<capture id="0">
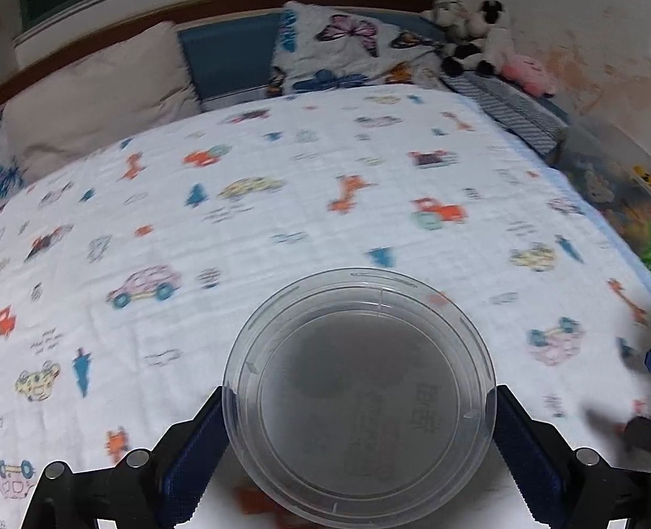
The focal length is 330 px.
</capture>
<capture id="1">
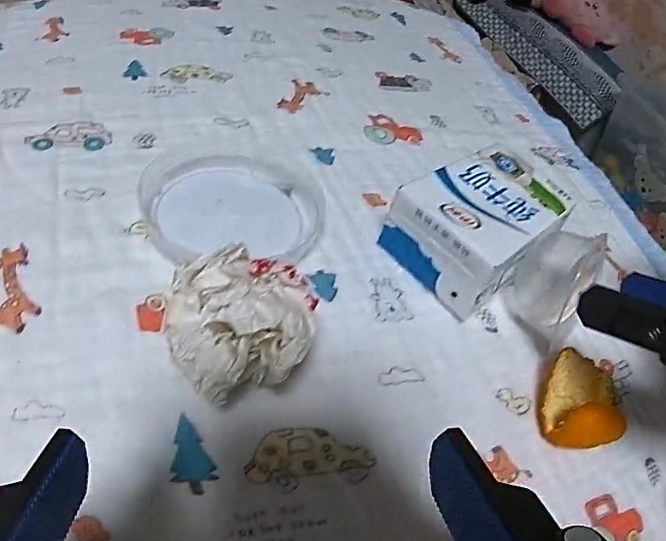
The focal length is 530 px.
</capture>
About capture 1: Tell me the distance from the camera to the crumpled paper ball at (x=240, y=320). about 178 mm
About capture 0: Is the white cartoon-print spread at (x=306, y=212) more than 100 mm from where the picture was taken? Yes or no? yes
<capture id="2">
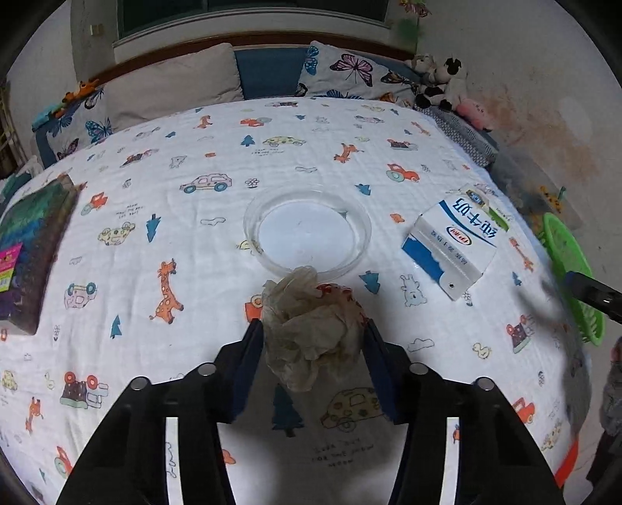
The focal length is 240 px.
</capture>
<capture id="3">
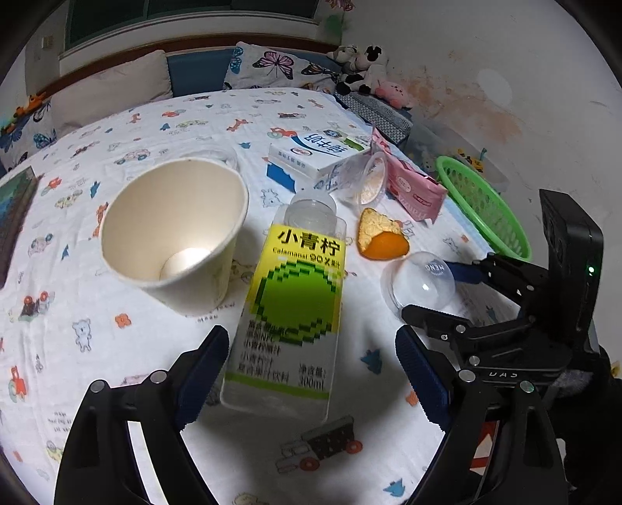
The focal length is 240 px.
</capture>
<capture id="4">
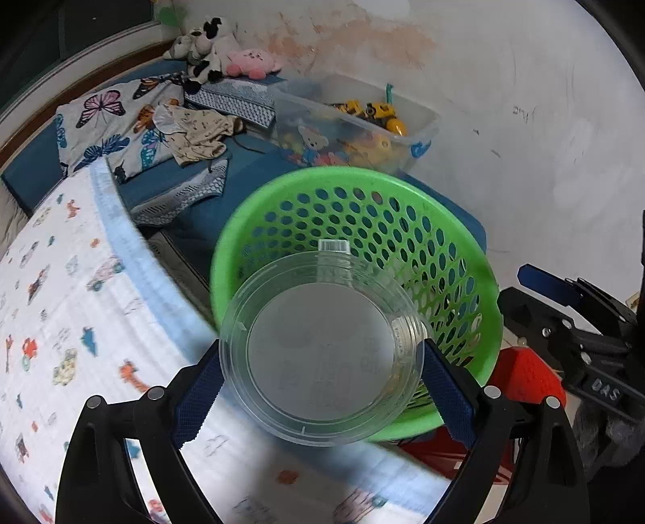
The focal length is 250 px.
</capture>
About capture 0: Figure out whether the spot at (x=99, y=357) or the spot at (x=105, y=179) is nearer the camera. the spot at (x=99, y=357)
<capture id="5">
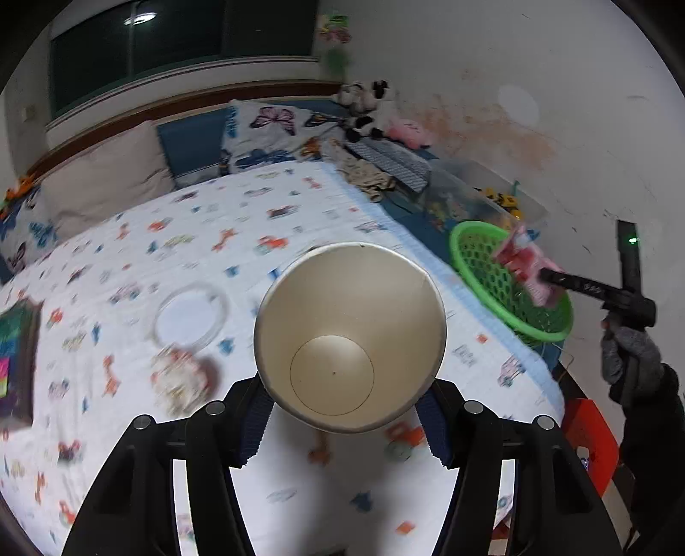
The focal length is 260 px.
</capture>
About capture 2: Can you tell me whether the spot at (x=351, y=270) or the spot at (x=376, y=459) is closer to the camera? the spot at (x=376, y=459)
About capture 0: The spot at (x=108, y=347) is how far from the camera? about 167 mm
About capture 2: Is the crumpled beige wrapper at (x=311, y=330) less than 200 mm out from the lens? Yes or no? yes
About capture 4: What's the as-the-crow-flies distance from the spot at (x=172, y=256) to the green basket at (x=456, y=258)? about 576 mm
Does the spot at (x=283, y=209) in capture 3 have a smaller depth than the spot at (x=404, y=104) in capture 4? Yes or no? yes
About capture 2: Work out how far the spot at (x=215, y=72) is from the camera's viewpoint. about 661 mm
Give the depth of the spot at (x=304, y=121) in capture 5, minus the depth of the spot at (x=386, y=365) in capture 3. 873 mm
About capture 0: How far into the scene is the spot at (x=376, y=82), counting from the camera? about 945 mm
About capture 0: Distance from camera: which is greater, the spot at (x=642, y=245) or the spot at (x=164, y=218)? the spot at (x=642, y=245)
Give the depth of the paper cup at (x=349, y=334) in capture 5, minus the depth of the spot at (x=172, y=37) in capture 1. -280 mm
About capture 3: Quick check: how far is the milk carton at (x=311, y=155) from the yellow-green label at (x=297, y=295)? about 145 mm
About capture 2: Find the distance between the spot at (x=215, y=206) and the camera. about 198 mm
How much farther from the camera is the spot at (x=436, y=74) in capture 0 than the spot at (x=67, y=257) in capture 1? 804 mm
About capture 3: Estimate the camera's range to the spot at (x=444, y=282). about 175 mm
